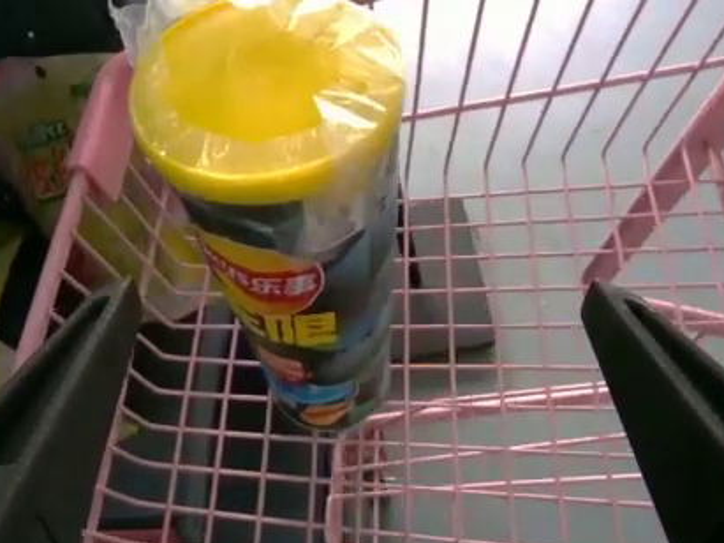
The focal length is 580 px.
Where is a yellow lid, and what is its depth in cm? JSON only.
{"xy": [268, 80], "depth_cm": 13.9}
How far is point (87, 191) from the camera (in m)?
0.268
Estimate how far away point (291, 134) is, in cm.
13.2
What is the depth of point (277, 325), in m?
0.195
